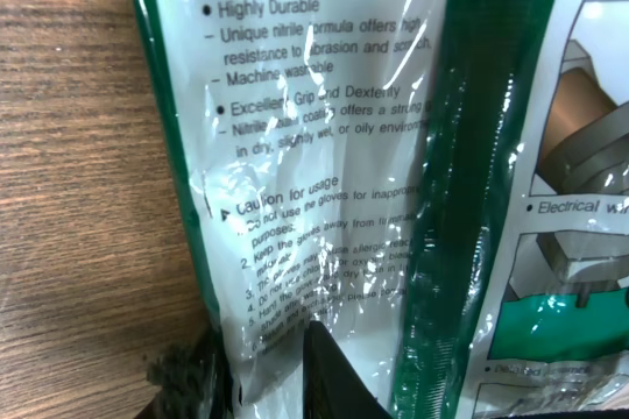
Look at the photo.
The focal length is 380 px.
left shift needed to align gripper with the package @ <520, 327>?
No.
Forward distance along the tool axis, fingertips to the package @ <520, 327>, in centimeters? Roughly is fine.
The package @ <520, 327> is 2 centimeters ahead.
